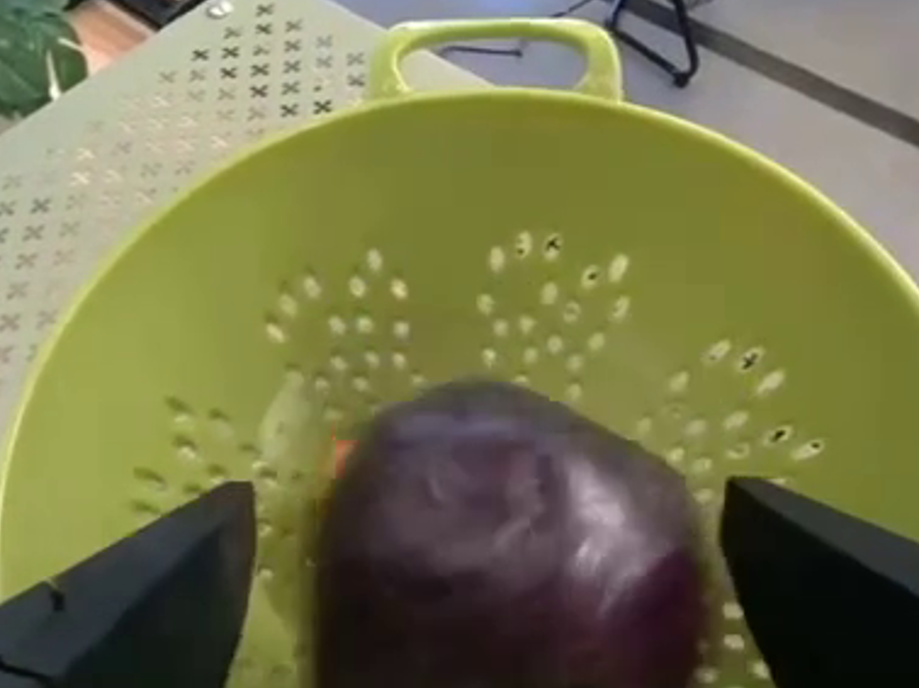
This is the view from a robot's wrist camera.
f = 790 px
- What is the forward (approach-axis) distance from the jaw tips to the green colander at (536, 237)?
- ~7.5 cm
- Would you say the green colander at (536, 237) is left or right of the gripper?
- right
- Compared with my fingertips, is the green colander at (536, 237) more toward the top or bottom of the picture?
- top
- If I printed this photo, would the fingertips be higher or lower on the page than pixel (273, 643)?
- higher
